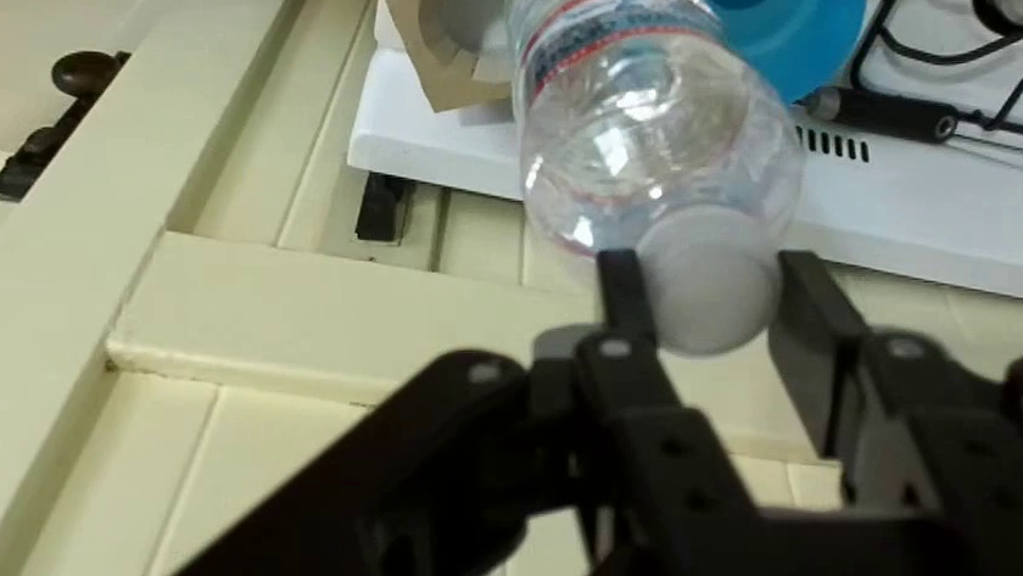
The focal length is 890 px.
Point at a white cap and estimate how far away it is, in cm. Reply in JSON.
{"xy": [705, 250], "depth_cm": 15.8}
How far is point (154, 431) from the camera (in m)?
0.47
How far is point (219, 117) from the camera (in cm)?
65.8
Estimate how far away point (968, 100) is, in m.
0.71
